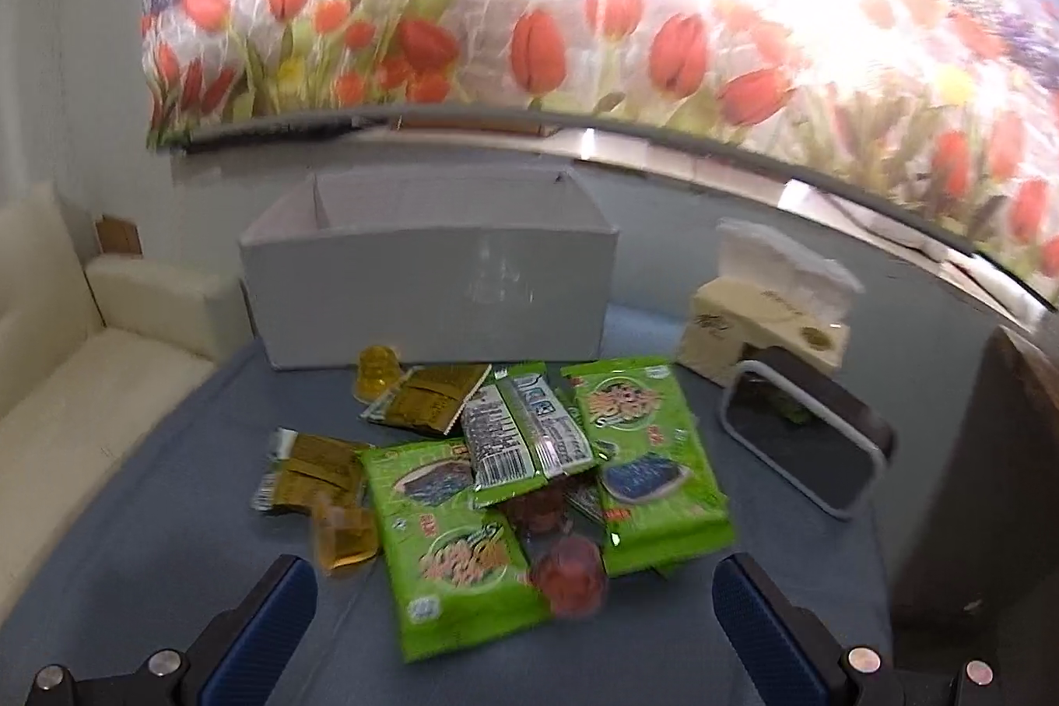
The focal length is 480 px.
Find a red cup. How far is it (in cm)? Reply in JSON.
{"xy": [569, 574], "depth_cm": 23.6}
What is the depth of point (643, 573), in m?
0.260
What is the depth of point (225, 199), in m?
0.684
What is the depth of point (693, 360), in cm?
39.5
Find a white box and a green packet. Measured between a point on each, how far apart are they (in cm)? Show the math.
White box: at (433, 282), depth ≈ 34.0 cm
Green packet: at (453, 531), depth ≈ 26.0 cm
Gap across the image ≈ 16.5 cm
Depth gap = 34.0 − 26.0 = 8.0 cm
Total distance = √(gap across the image² + depth gap²) = √(16.5² + 8.0²) = 18.3 cm
